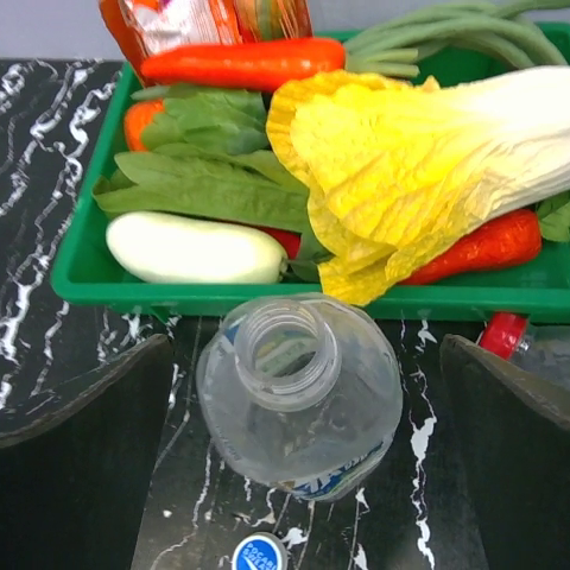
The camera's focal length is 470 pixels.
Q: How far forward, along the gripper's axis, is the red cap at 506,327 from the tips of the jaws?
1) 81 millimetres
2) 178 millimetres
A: 1
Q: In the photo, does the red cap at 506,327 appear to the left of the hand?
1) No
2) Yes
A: 1
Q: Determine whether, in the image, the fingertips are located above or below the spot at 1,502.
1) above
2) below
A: 1
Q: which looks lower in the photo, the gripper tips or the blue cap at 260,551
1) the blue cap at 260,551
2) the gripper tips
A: 1
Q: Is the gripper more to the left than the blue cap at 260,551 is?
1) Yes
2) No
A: 2
